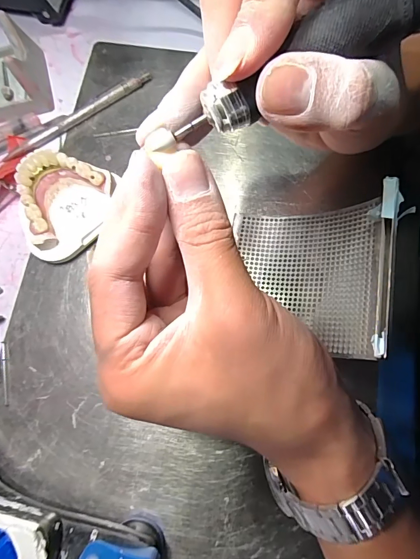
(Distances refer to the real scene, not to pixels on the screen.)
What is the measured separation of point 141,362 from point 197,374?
0.065ft

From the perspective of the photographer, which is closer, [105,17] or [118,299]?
[118,299]

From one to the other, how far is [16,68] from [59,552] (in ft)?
1.075

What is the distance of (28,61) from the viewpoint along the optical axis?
29.4cm

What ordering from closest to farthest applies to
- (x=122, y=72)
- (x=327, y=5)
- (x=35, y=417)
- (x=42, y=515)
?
(x=327, y=5) → (x=42, y=515) → (x=35, y=417) → (x=122, y=72)

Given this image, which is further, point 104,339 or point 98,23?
point 98,23

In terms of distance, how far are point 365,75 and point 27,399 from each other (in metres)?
0.270

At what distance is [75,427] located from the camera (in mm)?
244

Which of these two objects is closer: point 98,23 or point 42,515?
point 42,515

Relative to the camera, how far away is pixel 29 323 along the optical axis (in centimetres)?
26.6

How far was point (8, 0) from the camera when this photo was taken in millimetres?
317

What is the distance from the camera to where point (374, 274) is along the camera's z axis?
0.639 feet

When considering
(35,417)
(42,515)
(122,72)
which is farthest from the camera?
(122,72)

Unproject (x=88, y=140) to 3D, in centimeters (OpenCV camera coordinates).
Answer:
(-9.7, -11.4, 30.0)

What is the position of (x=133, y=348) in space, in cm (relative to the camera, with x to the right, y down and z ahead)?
(-2.6, 2.4, 12.2)

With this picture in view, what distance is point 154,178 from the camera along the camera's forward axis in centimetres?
12.0

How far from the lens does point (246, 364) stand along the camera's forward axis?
0.114 meters

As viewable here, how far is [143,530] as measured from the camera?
21.3cm

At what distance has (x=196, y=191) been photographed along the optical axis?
126 millimetres

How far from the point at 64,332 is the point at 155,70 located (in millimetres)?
233

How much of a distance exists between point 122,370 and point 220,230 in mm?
59

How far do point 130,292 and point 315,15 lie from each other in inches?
4.33

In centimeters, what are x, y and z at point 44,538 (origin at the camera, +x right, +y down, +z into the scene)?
(-8.7, 13.9, 19.3)
